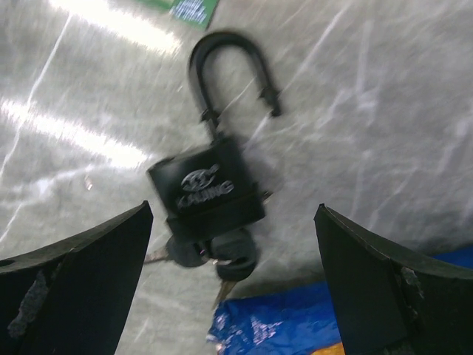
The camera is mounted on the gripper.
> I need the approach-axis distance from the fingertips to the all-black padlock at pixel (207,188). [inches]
0.5 in
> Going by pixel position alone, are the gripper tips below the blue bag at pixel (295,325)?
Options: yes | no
no
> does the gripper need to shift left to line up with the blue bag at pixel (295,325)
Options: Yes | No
No
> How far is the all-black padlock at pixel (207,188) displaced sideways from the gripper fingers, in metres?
0.013 m left
